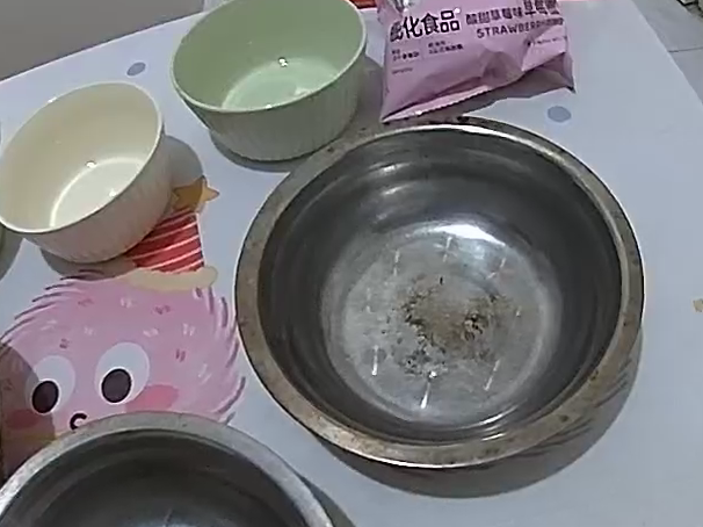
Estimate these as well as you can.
Prompt: Planning a pinch grasp: is the grimy bowl near (x=437, y=290) narrower than the 13cm finger gap?
Response: No.

Prompt: Need to know the nearer one: the top bowl near (x=269, y=70) or the pink snack bag.
Response: The pink snack bag is nearer.

